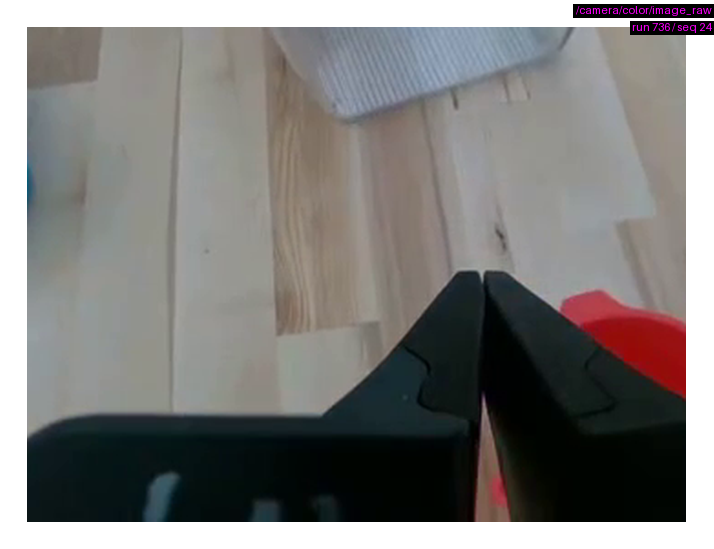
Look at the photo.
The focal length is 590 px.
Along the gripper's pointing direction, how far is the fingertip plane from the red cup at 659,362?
77 millimetres
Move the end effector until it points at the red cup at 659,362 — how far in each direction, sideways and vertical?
69 millimetres to the right and 69 millimetres down
